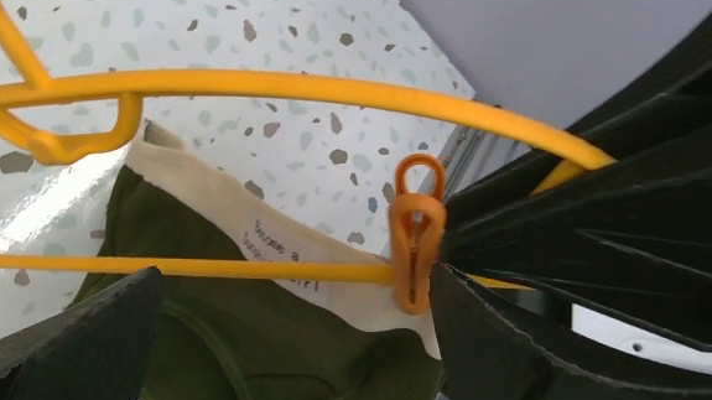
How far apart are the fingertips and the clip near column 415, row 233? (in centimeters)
3.9 centimetres
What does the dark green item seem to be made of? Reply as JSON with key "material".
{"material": "fabric"}
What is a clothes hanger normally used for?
It is normally used for hanging up clothes.
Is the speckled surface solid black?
No, it's pale with speckles.
